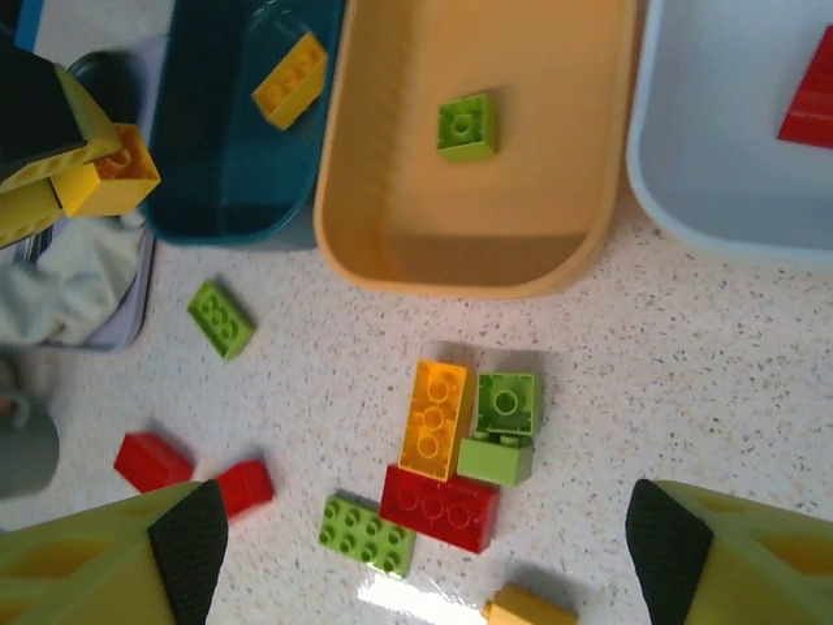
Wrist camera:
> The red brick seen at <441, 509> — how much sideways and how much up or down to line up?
11 millimeters to the right, 147 millimeters down
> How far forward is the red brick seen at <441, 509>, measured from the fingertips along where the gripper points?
approximately 137 millimeters
